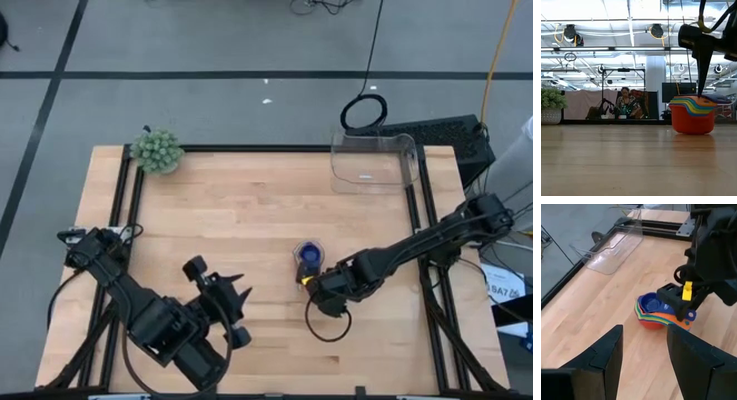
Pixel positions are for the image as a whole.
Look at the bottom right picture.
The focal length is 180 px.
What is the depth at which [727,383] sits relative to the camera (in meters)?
0.05

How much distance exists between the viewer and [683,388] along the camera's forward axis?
0.08 meters

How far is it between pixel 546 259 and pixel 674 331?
2.73 meters

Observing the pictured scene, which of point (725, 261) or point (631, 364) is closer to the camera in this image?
point (725, 261)

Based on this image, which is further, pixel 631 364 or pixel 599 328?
pixel 599 328

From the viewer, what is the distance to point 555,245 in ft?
8.44

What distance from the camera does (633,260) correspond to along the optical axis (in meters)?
0.63

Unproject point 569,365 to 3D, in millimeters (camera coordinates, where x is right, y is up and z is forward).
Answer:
(-24, -22, 58)

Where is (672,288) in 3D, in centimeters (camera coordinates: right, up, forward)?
(5.7, 2.4, 30.7)

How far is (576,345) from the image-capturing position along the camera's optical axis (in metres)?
0.47

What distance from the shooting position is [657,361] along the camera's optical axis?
0.40 meters

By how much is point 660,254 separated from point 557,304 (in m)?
0.39

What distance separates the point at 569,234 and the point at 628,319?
268.1cm

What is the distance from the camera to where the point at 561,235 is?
271.4 centimetres

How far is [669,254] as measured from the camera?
0.61 metres

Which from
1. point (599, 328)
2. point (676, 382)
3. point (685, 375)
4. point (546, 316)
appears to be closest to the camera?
point (685, 375)

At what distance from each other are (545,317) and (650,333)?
1.168 feet
